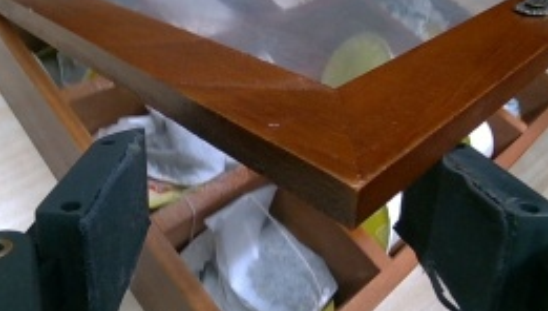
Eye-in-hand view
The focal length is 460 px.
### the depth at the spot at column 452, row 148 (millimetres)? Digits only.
86

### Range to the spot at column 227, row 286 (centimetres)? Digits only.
16.1

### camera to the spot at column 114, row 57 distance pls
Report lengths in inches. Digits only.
4.1

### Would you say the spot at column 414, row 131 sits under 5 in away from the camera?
Yes.

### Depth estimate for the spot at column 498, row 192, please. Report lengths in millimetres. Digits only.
75

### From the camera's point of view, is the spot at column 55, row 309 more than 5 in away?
No.

